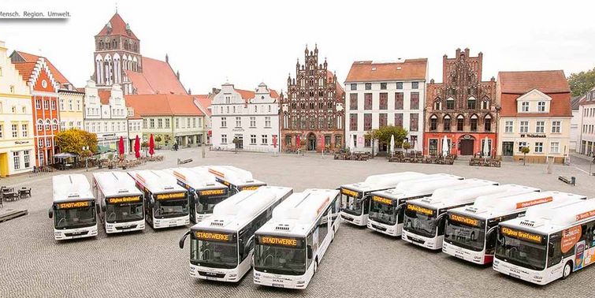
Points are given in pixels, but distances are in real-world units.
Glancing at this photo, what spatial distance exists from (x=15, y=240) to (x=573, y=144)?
8362 cm

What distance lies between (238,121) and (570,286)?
56.2 metres

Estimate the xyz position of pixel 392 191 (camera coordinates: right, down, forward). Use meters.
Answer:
(4.72, 2.08, 20.44)

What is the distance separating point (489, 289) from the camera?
1371 cm

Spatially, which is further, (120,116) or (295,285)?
(120,116)

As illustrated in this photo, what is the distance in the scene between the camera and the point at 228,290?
13731mm

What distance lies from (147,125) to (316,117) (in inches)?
1253

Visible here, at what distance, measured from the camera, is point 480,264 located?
15426mm

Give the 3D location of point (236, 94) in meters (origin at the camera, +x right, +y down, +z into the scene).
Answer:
(-9.63, -8.73, 66.52)

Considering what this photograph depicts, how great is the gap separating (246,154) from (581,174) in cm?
4010

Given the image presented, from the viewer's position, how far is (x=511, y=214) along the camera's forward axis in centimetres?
1632

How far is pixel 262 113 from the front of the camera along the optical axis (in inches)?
2533

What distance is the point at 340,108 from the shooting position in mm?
59663

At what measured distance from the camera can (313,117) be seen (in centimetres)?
6083

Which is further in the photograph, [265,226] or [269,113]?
[269,113]

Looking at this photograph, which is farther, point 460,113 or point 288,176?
point 460,113

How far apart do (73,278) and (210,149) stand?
5355cm

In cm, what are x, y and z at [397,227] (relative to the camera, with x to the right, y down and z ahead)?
(459, 359, 1894)

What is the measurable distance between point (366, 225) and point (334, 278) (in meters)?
6.96

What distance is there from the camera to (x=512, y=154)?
5124 cm

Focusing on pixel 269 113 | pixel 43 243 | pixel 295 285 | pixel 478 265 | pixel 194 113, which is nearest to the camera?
pixel 295 285

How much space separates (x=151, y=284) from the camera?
563 inches

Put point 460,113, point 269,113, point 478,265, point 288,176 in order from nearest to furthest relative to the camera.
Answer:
point 478,265 < point 288,176 < point 460,113 < point 269,113
